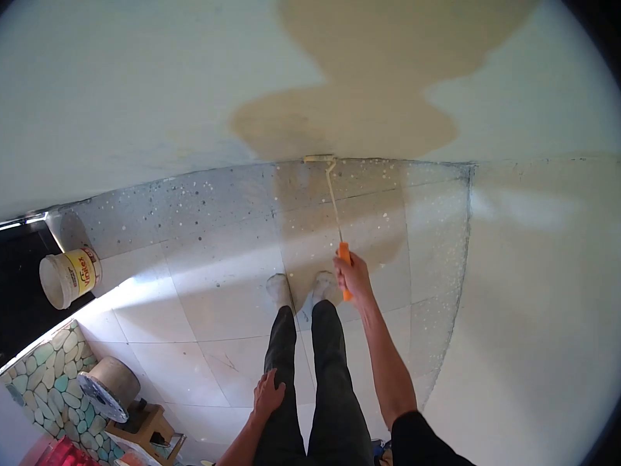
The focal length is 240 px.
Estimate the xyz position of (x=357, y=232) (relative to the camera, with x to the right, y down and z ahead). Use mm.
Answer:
(215, -2, 1080)

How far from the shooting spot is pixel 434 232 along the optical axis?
1103 mm

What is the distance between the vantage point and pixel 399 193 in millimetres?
1062

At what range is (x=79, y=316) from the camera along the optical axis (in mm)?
1072

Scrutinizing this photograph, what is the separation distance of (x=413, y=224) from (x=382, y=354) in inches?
31.93

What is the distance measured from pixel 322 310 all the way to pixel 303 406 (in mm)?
452

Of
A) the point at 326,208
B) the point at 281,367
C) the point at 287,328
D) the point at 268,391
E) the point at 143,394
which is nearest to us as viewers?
the point at 268,391

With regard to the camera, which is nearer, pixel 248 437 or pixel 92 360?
pixel 248 437

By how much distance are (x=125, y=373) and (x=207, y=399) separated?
2.072 ft

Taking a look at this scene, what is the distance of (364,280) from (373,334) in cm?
12.2

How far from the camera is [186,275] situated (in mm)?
1070

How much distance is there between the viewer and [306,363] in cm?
84.1

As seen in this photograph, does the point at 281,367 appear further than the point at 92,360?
No

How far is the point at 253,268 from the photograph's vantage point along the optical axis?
1.079 meters

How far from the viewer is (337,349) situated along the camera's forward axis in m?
0.732

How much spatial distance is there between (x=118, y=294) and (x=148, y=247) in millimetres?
447

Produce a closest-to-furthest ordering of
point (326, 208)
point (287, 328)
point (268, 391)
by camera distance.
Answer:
1. point (268, 391)
2. point (287, 328)
3. point (326, 208)

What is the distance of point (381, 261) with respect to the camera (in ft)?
3.631

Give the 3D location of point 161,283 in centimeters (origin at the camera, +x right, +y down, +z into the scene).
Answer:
(-79.5, 26.5, 107.6)

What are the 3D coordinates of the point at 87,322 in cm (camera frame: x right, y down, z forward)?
(-162.7, 64.5, 107.2)

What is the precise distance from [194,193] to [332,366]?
3.052 ft

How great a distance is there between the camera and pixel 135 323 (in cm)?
110.2

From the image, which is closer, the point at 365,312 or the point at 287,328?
the point at 365,312
